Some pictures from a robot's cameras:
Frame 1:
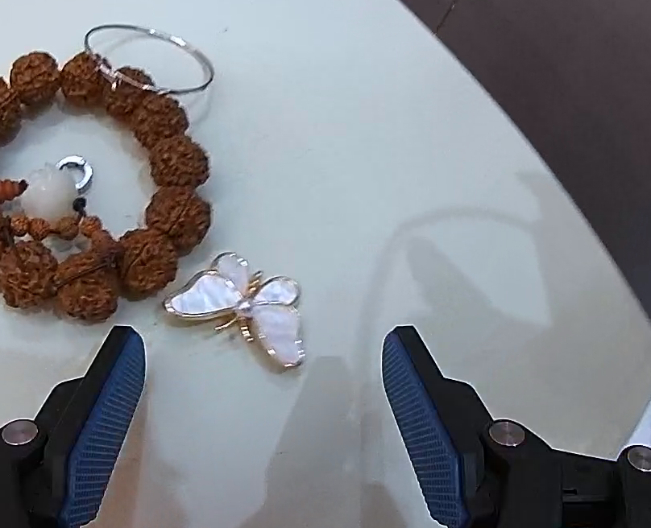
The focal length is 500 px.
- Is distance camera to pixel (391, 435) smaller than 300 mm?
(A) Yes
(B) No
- (A)
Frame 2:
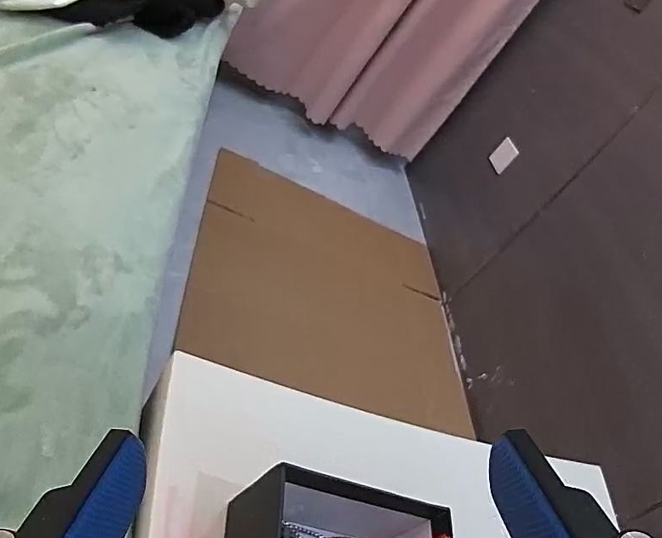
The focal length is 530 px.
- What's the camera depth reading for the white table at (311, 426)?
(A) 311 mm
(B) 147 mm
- (A)
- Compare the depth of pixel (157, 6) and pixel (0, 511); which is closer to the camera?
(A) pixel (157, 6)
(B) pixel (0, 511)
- (B)
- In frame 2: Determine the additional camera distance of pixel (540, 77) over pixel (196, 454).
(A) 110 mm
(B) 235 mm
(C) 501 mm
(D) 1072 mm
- (D)
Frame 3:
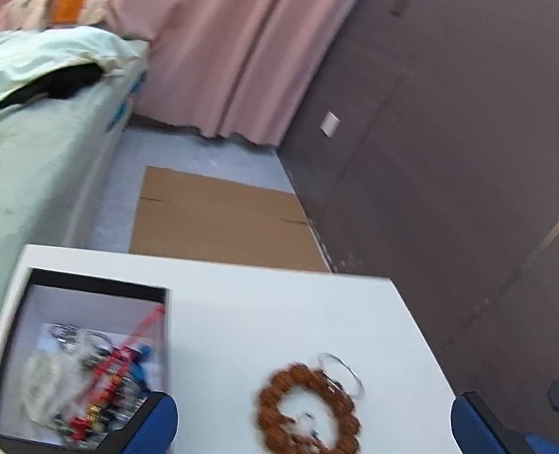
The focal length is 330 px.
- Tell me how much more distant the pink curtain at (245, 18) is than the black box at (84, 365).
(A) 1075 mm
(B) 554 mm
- (A)
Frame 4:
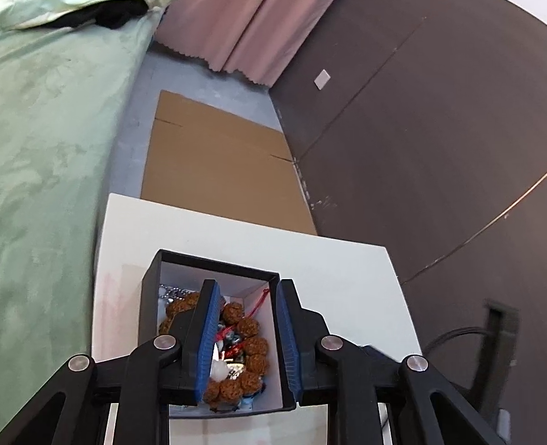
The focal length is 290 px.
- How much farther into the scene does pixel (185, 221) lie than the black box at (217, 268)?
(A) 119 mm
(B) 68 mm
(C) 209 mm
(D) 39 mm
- (B)
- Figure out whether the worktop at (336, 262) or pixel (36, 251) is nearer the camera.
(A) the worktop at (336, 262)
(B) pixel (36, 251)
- (B)
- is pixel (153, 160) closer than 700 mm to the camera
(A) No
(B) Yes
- (A)
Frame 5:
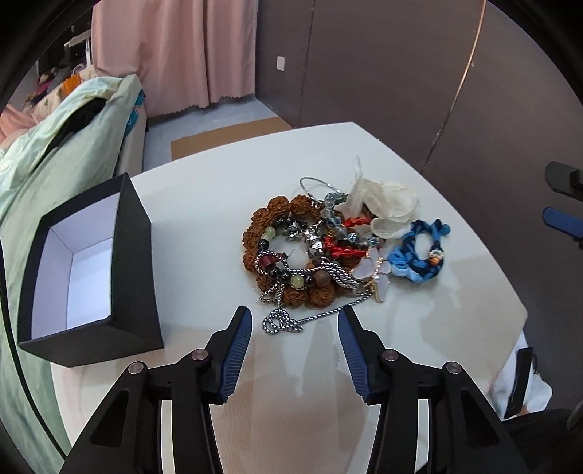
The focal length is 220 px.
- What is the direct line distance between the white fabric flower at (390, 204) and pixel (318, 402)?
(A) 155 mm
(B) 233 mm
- (A)
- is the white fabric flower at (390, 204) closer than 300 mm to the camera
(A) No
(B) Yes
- (B)
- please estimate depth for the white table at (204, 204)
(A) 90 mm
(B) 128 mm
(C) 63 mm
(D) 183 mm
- (D)
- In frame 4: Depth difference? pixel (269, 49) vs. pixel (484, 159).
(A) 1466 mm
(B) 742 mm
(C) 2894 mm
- (B)
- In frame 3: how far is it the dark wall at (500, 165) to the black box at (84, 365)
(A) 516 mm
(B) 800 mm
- (B)
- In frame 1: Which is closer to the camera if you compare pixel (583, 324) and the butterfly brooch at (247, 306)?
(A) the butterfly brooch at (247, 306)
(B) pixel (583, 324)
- (A)
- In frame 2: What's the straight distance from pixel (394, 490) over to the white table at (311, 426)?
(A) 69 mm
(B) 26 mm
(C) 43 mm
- (A)
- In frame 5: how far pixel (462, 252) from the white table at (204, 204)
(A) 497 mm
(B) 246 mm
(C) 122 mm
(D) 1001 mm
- (B)
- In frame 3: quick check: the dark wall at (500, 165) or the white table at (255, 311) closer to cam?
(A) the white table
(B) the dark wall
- (A)
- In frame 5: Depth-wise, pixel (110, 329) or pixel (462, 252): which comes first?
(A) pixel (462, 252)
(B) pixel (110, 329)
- (B)
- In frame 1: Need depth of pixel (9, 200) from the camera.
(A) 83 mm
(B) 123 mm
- (B)
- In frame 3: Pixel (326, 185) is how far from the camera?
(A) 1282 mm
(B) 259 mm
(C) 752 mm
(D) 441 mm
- (A)
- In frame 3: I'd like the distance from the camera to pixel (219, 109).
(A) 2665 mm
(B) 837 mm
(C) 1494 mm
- (C)
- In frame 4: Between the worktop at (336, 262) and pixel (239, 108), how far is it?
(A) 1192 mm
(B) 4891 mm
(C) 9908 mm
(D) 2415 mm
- (A)
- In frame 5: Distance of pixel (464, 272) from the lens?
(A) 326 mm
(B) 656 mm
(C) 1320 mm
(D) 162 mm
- (D)
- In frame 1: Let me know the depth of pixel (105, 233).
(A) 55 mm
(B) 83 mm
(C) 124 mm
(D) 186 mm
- (C)
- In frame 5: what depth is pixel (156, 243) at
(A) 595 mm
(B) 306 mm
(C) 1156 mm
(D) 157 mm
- (D)
